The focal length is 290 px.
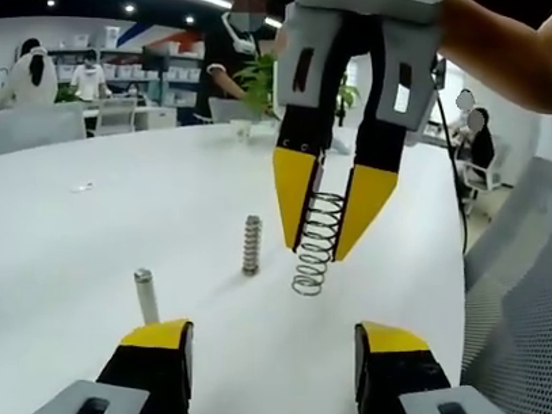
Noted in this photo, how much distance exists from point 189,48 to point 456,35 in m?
5.31

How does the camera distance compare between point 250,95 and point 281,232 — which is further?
point 250,95

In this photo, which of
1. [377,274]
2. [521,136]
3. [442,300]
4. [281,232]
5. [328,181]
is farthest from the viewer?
[521,136]

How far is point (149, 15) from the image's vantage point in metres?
3.77

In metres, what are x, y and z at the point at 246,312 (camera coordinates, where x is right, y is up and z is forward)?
(-0.024, -0.086, 0.221)

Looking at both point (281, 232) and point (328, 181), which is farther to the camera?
point (328, 181)

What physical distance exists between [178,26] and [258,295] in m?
5.42

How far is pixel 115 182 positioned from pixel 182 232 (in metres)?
0.25

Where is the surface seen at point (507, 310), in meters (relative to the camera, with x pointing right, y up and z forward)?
(0.221, -0.103, 0.195)

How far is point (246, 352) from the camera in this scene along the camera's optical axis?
0.18 meters

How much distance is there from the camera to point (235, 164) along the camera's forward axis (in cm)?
68.1

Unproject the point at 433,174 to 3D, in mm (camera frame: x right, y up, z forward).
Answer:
(501, 99, 814)

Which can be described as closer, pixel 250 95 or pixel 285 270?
pixel 285 270

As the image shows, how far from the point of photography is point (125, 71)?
380.9 centimetres

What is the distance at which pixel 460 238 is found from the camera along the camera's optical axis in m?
0.38

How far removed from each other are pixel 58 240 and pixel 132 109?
115.89 inches

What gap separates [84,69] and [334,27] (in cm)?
368.9

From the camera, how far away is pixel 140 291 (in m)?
0.16

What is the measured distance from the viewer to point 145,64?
3.27m

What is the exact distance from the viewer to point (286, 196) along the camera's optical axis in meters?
0.13

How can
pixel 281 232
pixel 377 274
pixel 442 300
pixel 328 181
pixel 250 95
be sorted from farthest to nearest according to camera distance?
1. pixel 250 95
2. pixel 328 181
3. pixel 281 232
4. pixel 377 274
5. pixel 442 300

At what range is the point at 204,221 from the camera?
371 mm

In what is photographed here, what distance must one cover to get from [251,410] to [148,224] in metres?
0.28
